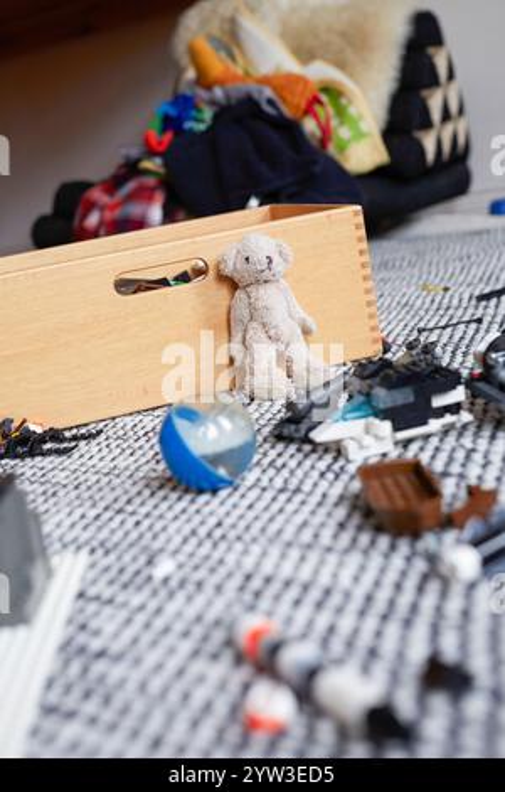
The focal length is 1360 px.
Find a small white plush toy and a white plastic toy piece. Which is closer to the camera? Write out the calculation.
Small white plush toy: pixel (268, 322), depth ≈ 124.5 cm
White plastic toy piece: pixel (357, 437), depth ≈ 108.0 cm
Depths: 108.0 < 124.5
Closer to the camera: white plastic toy piece
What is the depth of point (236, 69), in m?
2.164
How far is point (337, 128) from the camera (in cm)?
211.9
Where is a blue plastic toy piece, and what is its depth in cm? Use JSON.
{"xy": [207, 445], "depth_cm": 103.6}
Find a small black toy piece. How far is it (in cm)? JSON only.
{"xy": [310, 412], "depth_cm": 112.8}
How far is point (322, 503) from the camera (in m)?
1.006
